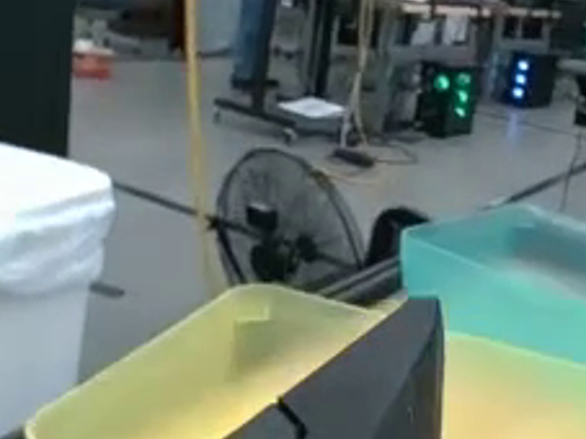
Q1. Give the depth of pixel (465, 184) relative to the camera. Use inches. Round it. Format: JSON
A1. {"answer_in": 157}

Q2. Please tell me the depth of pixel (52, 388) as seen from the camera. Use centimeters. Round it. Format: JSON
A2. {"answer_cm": 176}

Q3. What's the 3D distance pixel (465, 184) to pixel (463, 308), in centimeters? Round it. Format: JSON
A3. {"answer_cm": 348}

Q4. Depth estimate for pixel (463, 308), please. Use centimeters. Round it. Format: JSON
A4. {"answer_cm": 58}

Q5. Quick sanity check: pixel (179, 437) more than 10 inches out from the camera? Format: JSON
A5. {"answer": true}

